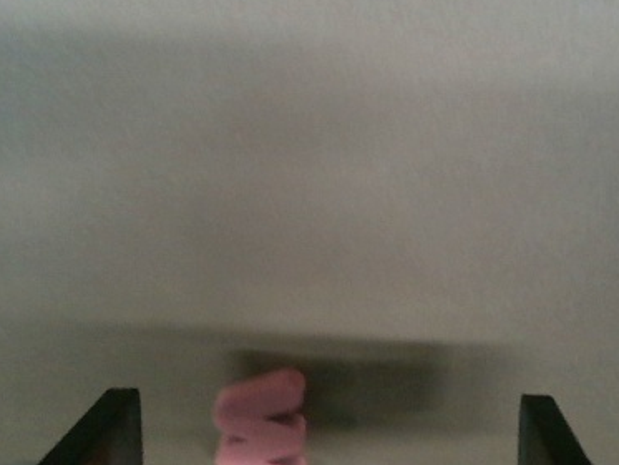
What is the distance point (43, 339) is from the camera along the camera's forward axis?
18.2 cm

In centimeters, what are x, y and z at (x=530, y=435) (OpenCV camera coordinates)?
(4.7, 4.4, 13.7)

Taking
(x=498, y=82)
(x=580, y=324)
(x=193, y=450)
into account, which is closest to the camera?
(x=498, y=82)

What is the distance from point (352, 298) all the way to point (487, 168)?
48 mm

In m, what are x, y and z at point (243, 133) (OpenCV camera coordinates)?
(-0.016, -0.024, 0.157)

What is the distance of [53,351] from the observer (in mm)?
183

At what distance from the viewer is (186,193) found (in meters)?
0.16

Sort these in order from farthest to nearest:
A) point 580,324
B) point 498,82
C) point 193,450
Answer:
point 193,450, point 580,324, point 498,82

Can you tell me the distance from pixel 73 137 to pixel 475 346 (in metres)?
0.12

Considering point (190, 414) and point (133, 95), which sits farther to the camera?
point (190, 414)

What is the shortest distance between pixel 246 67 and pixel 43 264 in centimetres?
7.5

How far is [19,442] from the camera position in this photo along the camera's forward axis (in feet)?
0.64

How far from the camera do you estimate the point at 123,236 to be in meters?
0.17

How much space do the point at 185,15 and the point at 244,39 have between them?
15 millimetres

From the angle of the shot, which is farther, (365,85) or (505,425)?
(505,425)

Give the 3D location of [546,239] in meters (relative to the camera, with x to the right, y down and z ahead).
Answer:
(0.061, 0.002, 0.160)

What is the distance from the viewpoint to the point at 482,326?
170mm

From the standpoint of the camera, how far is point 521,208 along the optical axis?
157mm

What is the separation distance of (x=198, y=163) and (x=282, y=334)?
0.05 meters

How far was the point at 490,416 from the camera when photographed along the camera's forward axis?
0.18 m

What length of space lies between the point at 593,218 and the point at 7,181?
14.7 cm

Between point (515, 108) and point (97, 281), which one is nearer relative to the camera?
point (515, 108)

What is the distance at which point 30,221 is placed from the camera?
0.17 meters
